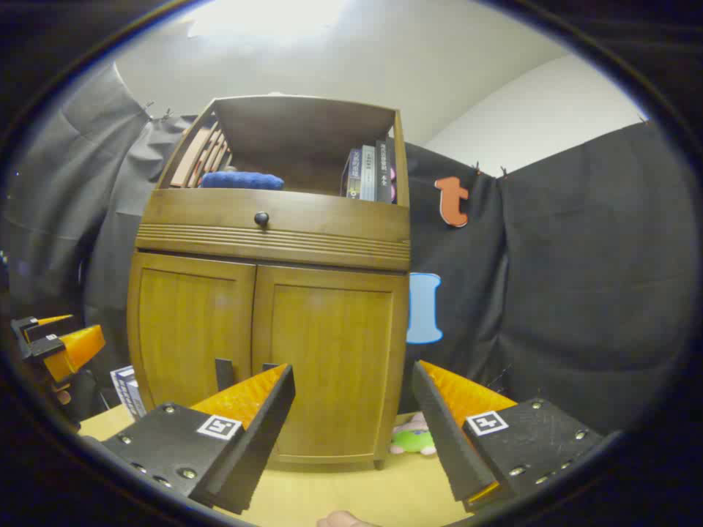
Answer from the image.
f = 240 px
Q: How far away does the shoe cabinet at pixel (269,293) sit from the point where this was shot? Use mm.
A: 386 millimetres
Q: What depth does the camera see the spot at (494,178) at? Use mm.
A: 1207 millimetres
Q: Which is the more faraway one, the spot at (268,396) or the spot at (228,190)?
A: the spot at (228,190)
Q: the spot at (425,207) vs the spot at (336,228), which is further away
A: the spot at (425,207)
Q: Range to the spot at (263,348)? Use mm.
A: 370 millimetres
